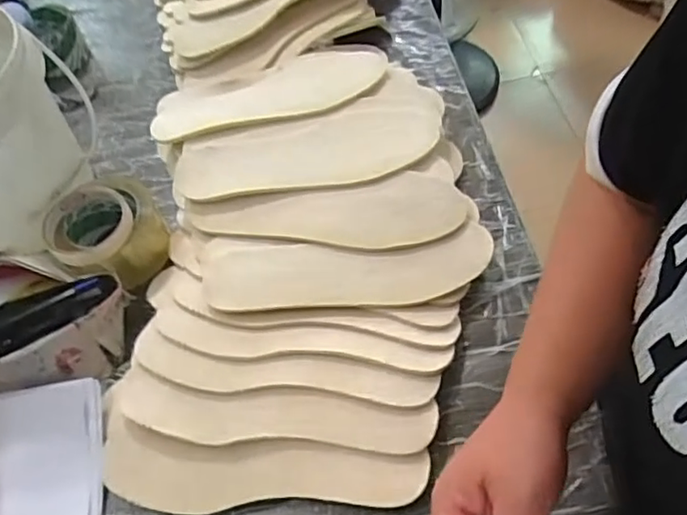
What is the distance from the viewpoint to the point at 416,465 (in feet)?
1.631

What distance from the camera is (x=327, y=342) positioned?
0.548 m

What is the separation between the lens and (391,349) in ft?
1.766

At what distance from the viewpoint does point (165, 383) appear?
0.545 m

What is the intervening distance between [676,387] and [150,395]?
1.375ft

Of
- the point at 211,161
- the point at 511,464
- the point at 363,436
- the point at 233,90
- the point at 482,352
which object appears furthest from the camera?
the point at 233,90

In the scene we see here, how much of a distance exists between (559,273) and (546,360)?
62 millimetres

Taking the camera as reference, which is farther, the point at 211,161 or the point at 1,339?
the point at 211,161

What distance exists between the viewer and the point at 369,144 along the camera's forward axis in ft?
2.106

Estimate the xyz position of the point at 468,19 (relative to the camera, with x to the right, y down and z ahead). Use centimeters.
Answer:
(40.1, -76.2, 200.4)

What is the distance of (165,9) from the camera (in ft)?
2.855

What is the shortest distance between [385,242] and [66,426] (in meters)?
0.329

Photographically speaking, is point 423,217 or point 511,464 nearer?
point 511,464

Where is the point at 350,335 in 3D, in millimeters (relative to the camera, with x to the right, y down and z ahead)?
(7, 70, 550)

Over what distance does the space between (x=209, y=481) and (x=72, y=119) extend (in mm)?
527

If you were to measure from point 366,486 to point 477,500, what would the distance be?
0.174 metres

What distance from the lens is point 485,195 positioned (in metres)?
0.671

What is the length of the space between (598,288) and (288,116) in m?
0.403

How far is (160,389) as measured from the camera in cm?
54.4

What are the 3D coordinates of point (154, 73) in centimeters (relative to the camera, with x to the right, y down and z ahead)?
(-25.5, -24.8, 84.8)

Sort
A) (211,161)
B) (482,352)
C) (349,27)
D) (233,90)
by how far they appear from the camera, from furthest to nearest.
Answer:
(349,27), (233,90), (211,161), (482,352)

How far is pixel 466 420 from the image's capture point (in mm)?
527

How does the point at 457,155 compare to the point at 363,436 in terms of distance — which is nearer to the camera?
the point at 363,436
